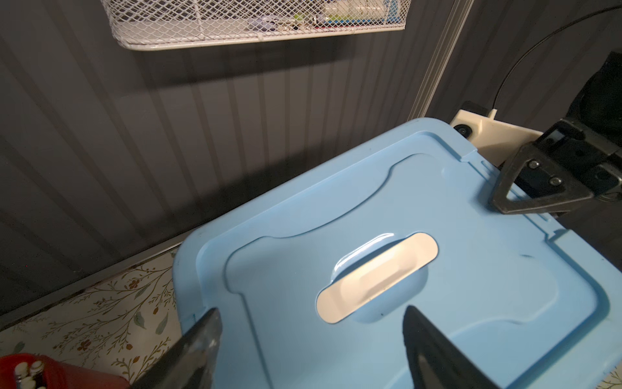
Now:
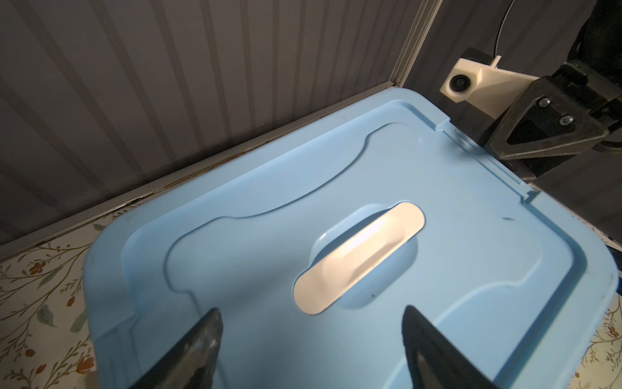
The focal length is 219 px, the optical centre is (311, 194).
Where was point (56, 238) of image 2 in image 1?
[146, 262]
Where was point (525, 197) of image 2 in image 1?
moved
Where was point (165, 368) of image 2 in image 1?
on the gripper
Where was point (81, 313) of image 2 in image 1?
[163, 319]
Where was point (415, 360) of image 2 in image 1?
on the gripper
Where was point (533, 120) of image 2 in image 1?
moved
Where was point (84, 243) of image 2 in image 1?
[164, 267]
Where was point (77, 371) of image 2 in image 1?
hidden
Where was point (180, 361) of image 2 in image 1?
on the gripper
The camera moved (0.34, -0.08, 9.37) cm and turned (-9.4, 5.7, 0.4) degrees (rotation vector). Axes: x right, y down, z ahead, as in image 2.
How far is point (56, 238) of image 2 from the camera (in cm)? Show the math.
In image 1: (146, 262)
Lens distortion: small
With the camera's turn undone = (146, 262) rotated by (9.4, -5.7, -0.4) degrees = (117, 229)
Shift in x = 117 − 56 = 61 px
Pixels from centre = 117 − 311 = -194 px
Depth = (focal length × move right − pixels from centre × move ahead) ÷ shift = (219 × 0.34 − (-194) × 9.37) ÷ 61 = (74.46 − (-1817.78)) ÷ 61 = 1892.24 ÷ 61 = 31.0 cm
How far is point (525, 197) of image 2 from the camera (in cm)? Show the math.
In image 1: it moved, so can't triangulate
Depth by eye ≈ 19.3 cm
